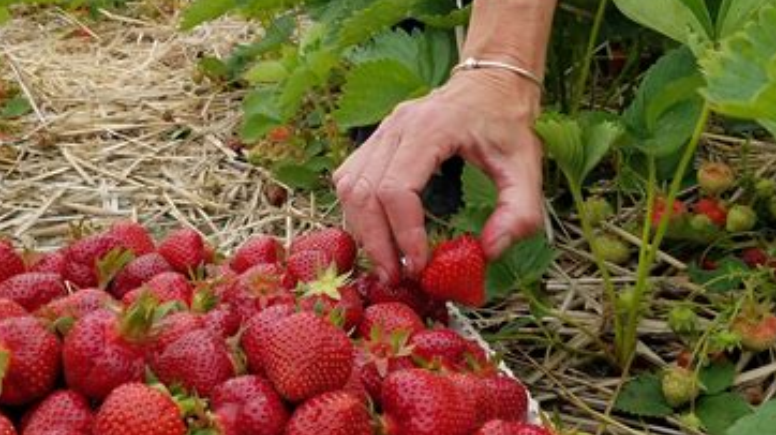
Pixel x=498, y=52 and the green leaf at pixel x=665, y=106: distance? Give it in cm. Tell me briefly. Answer: Roughly 11.8 centimeters.
The silver bracelet at pixel x=498, y=65 and pixel x=511, y=193: distance? Give it in cm. Tell me briefly. Answer: Roughly 9.2 centimeters.
Pixel x=414, y=279 and pixel x=431, y=262: distance? Give it in cm. Tell me briefly. Answer: Roughly 2.5 centimeters.
Distance of the silver bracelet from camera < 200 centimeters? Reply YES or NO. Answer: YES
